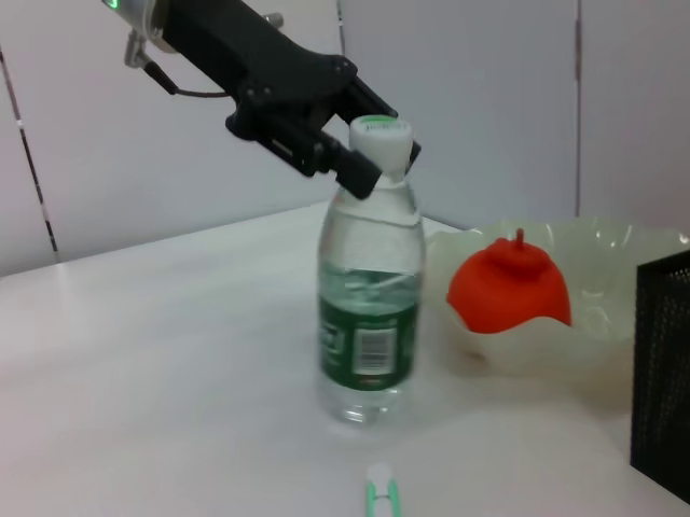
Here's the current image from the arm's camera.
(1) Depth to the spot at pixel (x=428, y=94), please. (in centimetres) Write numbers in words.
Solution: Seventy-one centimetres.
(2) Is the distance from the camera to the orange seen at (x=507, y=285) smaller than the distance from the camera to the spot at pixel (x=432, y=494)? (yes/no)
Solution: No.
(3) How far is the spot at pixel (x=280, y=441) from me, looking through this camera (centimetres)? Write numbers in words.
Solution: Thirty-eight centimetres.
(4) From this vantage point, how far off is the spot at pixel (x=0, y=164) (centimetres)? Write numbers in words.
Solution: Seventy-two centimetres.
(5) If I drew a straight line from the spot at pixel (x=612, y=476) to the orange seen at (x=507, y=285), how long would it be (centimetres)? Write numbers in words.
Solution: Fourteen centimetres.
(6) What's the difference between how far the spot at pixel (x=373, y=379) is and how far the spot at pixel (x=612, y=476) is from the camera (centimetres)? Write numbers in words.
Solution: Five centimetres.
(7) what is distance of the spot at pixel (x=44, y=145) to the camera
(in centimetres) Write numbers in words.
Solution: Seventy-four centimetres.
